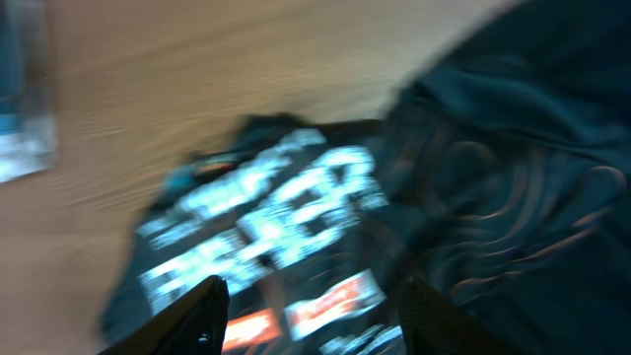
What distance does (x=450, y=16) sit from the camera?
0.26 meters

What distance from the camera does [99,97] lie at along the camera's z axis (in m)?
0.41

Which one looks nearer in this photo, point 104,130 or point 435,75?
point 435,75

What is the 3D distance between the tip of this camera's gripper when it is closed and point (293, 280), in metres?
0.20

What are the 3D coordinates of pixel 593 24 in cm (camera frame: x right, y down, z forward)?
(20.1, -10.9, 22.8)

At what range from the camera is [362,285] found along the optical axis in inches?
10.76

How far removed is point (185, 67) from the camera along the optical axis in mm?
359

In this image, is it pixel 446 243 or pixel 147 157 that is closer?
pixel 446 243

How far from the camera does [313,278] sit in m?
0.28

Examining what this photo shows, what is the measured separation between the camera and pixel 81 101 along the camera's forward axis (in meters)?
0.42

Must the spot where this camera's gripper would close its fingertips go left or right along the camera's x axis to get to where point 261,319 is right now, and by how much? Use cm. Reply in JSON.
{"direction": "left", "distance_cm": 4.5}

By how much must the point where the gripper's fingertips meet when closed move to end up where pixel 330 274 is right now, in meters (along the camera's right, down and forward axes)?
(0.016, 0.051, 0.183)

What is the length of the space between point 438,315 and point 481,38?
25.6 cm

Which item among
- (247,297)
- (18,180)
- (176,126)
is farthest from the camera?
(18,180)

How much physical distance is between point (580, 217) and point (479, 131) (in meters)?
0.09

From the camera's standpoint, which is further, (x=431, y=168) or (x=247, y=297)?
(x=247, y=297)

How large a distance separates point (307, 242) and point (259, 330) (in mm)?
90

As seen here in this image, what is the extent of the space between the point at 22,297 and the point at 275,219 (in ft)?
1.47

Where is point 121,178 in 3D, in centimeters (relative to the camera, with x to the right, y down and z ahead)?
(-23.6, 0.3, 39.4)

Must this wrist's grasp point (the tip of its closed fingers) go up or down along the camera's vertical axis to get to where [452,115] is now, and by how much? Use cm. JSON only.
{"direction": "up", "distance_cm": 8.4}

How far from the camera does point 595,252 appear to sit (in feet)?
0.74

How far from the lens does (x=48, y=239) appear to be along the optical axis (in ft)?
1.46

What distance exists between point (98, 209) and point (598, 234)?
20.22 inches

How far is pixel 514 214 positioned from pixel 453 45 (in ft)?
0.47

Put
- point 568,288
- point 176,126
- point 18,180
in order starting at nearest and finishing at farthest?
point 568,288
point 176,126
point 18,180

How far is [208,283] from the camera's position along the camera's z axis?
8.5 cm

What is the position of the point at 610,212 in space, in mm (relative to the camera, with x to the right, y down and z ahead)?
(209, 25, 222)
